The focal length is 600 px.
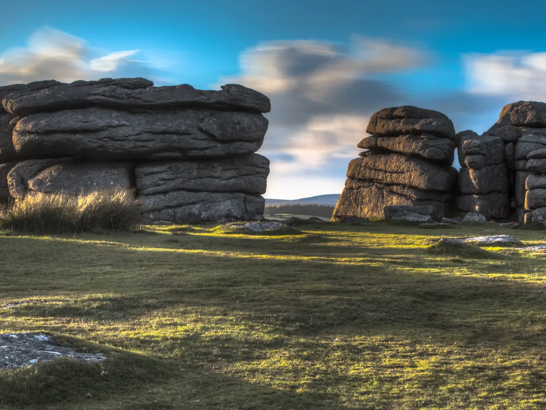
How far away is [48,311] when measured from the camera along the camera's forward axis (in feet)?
35.4

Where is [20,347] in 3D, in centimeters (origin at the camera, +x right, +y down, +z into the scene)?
(-278, 157, 673)

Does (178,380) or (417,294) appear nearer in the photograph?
(178,380)

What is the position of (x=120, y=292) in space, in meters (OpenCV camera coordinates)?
(-3.18, 1.82, 12.69)

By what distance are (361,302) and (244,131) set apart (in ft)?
95.7

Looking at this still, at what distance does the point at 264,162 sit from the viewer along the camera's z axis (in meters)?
41.9

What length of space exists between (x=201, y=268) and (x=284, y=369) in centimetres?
824

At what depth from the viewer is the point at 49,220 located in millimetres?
23576

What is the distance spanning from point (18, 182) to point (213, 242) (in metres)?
21.1

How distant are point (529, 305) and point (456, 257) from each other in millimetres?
5778

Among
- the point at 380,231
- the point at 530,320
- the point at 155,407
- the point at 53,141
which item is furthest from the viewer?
the point at 53,141

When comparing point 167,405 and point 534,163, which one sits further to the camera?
point 534,163

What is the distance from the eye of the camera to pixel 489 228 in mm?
32624

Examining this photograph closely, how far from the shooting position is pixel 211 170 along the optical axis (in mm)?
39782

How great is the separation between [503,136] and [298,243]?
25384 mm

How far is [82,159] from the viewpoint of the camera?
3916cm

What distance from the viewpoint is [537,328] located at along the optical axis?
34.3 feet

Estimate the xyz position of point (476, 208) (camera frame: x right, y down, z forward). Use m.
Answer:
(14.01, 0.27, 41.25)

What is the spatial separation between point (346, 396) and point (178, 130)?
33.0 metres

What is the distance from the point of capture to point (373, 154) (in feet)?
159

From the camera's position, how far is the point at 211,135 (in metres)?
39.4

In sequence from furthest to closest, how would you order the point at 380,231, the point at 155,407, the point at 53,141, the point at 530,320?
the point at 53,141 > the point at 380,231 > the point at 530,320 > the point at 155,407
